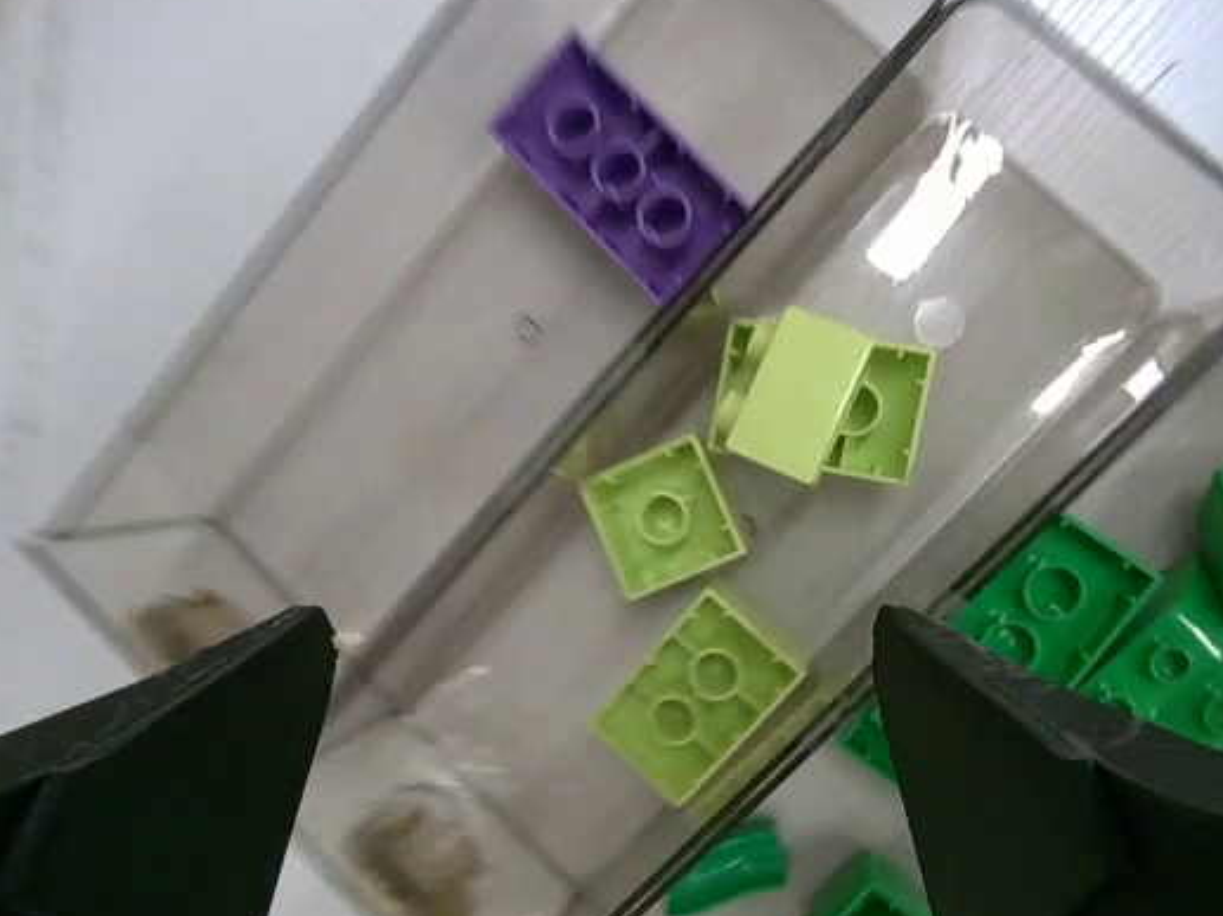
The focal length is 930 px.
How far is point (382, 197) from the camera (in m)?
0.258
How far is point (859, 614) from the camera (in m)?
0.240
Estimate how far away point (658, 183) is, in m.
0.221
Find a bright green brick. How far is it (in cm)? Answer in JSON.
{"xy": [805, 382], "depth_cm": 18.4}
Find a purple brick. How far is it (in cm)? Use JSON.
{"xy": [580, 128], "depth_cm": 22.3}
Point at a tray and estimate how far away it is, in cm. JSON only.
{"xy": [963, 216], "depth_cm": 22.7}
